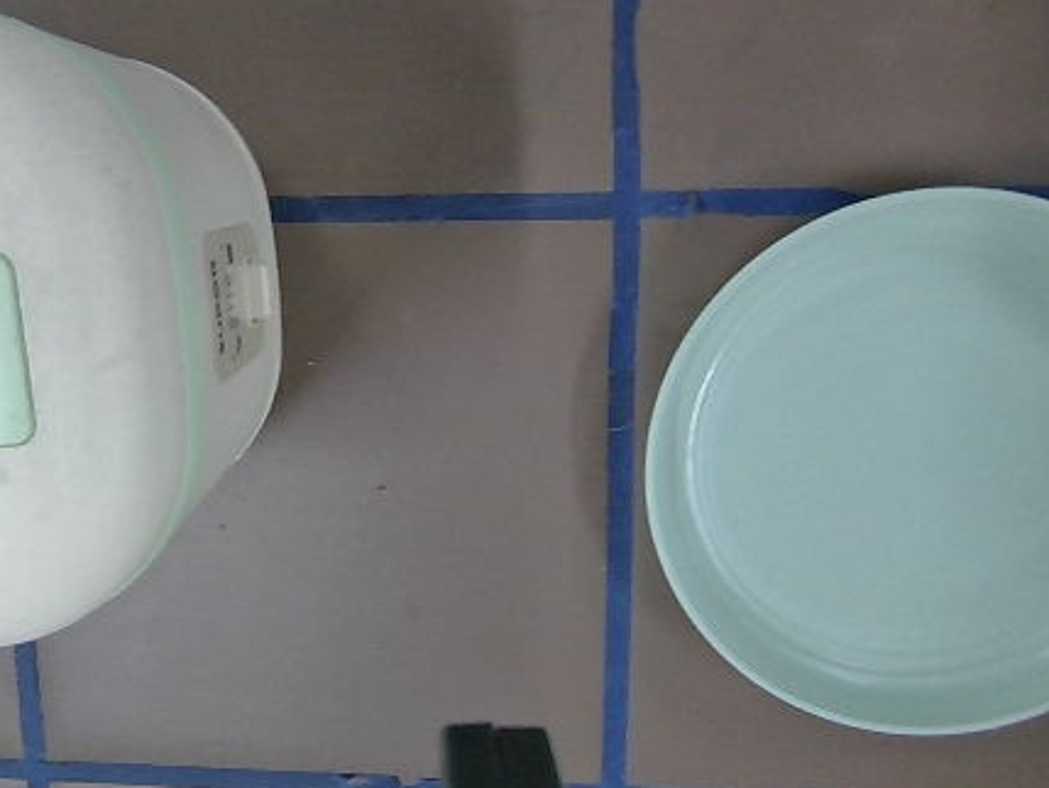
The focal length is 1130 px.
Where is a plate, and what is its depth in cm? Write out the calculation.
Position in the image: (920, 483)
Endpoints: (916, 192), (916, 732)
Size in pixels = 732 - 192 = 540 px
Physical size: about 20.2 cm
Depth = focal length * physical size / size in pixels = 1130 * 20.2 / 540 = 42.3 cm
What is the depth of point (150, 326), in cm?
26.8
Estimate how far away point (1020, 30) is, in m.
0.39
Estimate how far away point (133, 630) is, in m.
0.47
